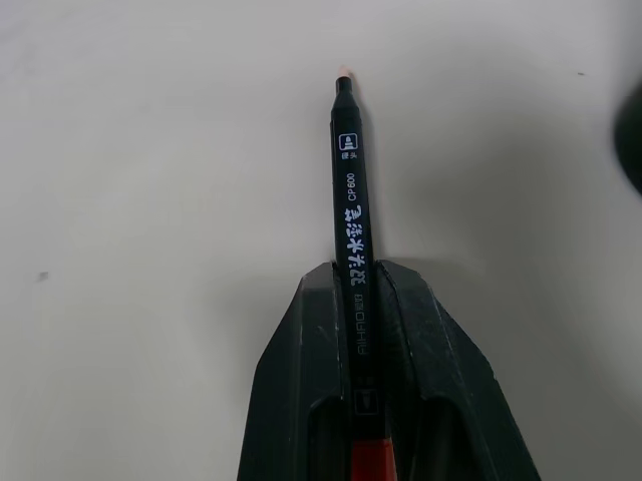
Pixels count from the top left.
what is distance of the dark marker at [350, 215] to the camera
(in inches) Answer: I'd estimate 3.8 inches.
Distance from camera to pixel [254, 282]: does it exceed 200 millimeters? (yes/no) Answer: No
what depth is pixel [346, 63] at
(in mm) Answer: Looks like 119 millimeters.
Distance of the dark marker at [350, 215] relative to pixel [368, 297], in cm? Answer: My estimate is 2.1 centimeters.
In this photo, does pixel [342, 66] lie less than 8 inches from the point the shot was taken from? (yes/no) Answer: Yes
